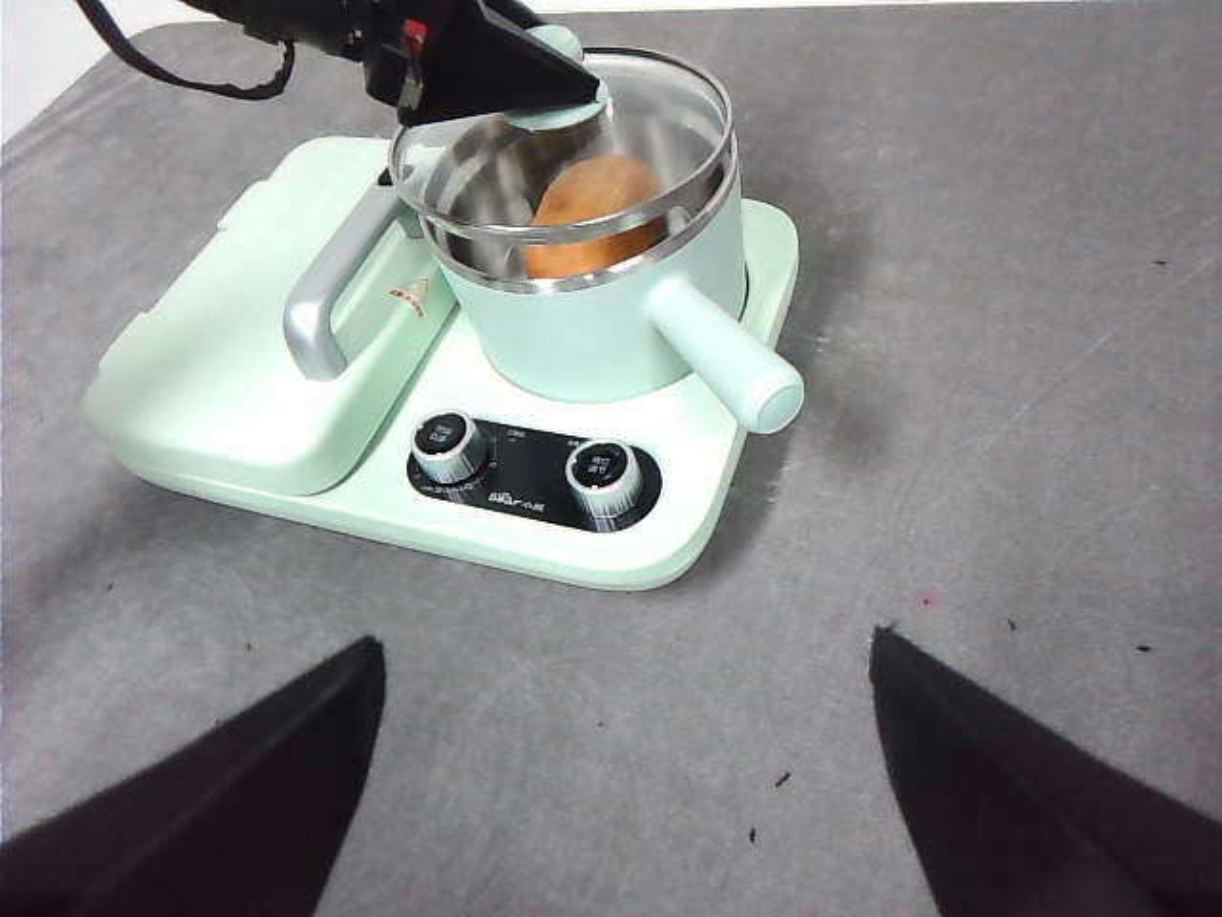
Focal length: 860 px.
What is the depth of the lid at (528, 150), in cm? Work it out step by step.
Real size: about 15.8 cm
Endpoints: (393, 161), (730, 134)
Apparent size = sqrt((730 - 393)^2 + (161 - 134)^2) = 338 px
Depth = focal length * real size / apparent size = 860 * 15.8 / 338 = 40.2 cm
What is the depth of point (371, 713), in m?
0.117
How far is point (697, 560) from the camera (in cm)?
43.7
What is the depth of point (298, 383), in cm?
44.0
